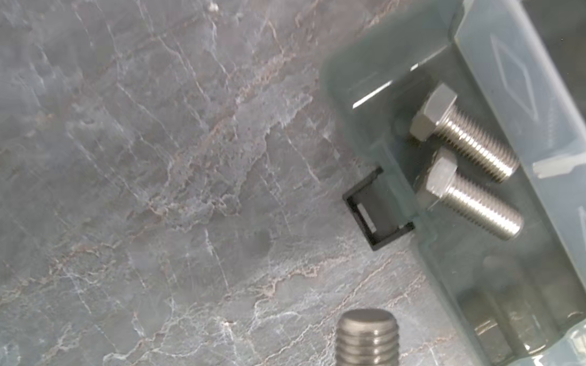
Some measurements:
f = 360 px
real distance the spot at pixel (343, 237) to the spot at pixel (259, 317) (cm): 5.6
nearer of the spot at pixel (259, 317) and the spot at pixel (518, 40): spot at pixel (518, 40)
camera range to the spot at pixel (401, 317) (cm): 16.1
